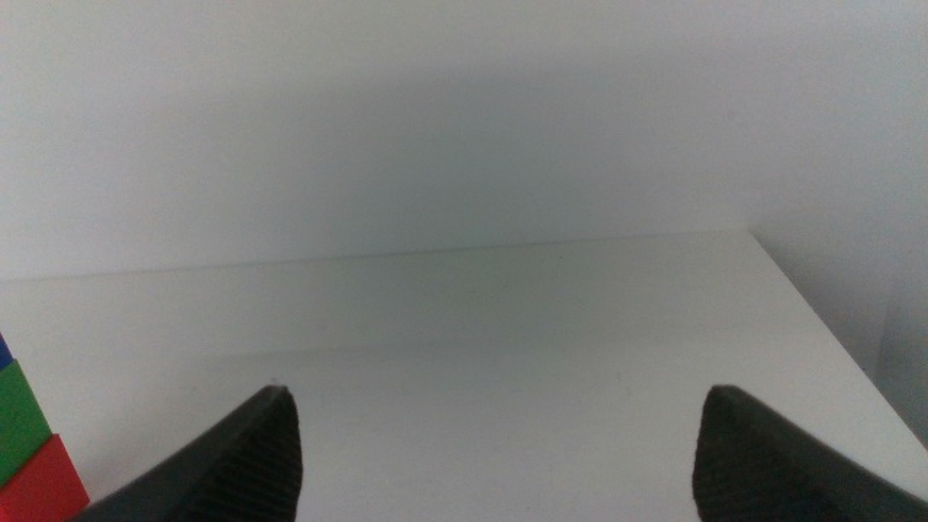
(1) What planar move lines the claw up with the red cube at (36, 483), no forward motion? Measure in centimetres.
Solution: left by 23.1 / down by 15.8
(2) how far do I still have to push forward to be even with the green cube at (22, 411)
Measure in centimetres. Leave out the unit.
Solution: 19.1
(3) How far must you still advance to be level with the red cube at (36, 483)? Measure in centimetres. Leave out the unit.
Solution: 18.1
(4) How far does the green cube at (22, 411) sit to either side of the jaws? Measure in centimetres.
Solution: left by 23.6
